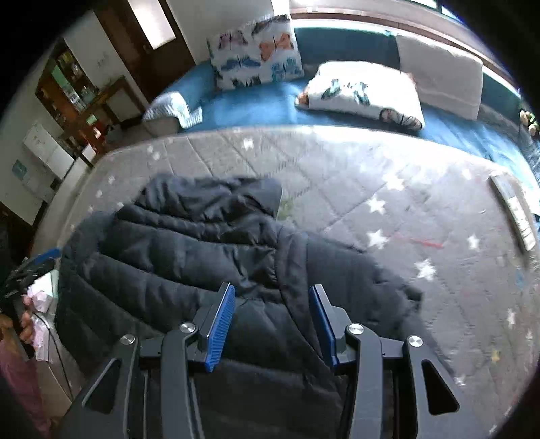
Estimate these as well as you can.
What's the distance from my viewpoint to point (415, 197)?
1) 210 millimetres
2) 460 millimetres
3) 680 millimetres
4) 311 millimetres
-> 1) 210 millimetres
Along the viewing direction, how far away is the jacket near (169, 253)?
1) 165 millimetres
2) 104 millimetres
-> 1) 165 millimetres
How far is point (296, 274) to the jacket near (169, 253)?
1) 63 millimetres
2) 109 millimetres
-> 2) 109 millimetres
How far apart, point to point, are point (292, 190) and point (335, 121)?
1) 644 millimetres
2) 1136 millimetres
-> 1) 644 millimetres
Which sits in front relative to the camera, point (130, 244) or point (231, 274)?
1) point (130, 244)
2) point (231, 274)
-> 2) point (231, 274)
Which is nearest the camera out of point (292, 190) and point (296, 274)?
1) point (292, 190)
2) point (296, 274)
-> 2) point (296, 274)
